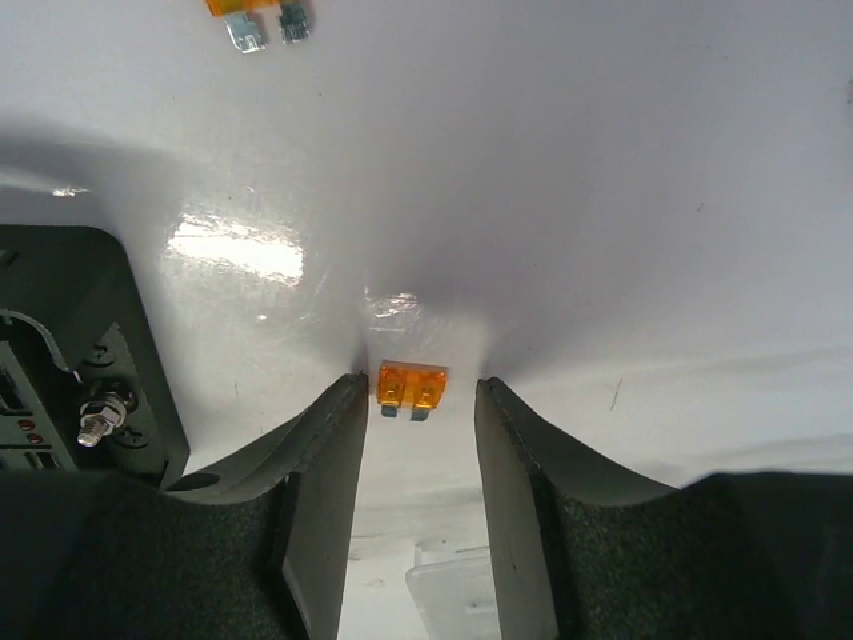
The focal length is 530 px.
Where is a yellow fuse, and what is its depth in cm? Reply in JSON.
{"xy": [407, 386], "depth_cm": 15.0}
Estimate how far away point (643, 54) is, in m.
0.101
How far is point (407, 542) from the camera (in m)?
0.205
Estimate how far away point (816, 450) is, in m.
0.180
